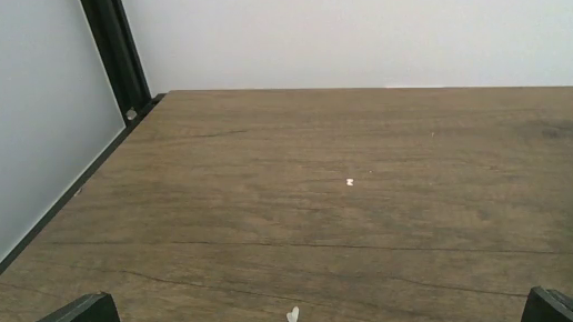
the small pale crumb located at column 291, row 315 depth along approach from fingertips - 10.5 centimetres
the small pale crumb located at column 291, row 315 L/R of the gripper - left
